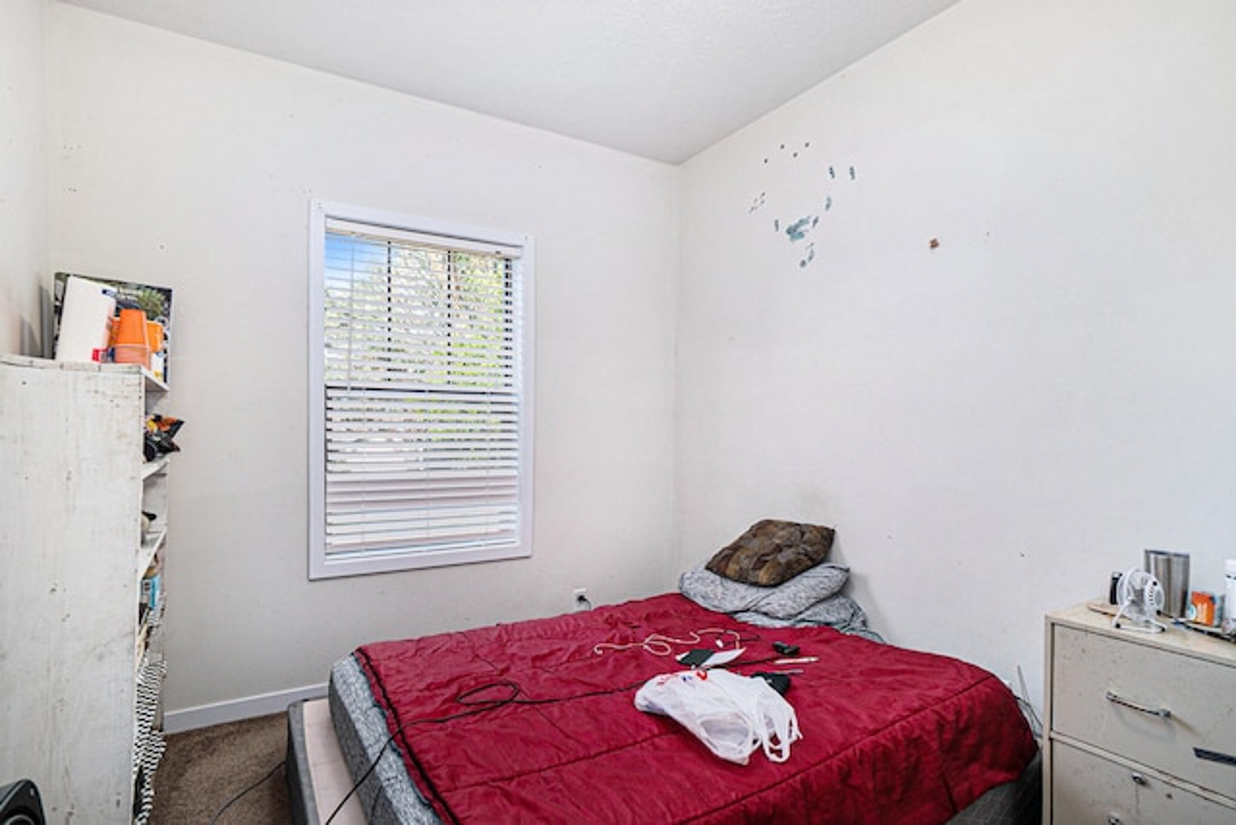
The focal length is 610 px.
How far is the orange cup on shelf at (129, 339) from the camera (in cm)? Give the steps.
Opposite edges: (132, 308), (130, 364)
Actual span ≈ 17.6 cm
Span in the image = √((132 − 130)² + (364 − 308)²) = 56 px
Distance from the camera = focal length × actual span ÷ span in the image = 610 × 17.6 ÷ 56 = 191.7 cm
